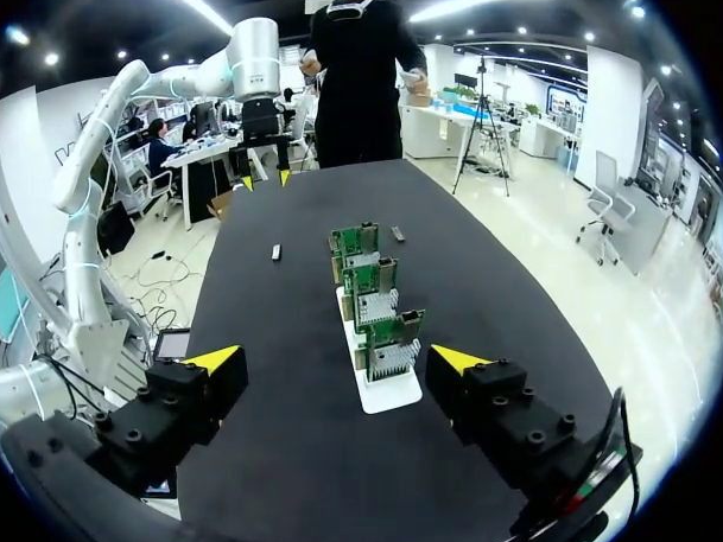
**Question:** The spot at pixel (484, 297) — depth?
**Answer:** 16.1 in

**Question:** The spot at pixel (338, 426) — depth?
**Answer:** 10.8 in

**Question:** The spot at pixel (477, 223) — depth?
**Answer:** 22.5 in

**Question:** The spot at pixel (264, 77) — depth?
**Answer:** 12.8 in

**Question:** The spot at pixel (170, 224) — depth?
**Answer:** 87.5 in

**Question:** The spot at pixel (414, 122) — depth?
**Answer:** 105.1 in

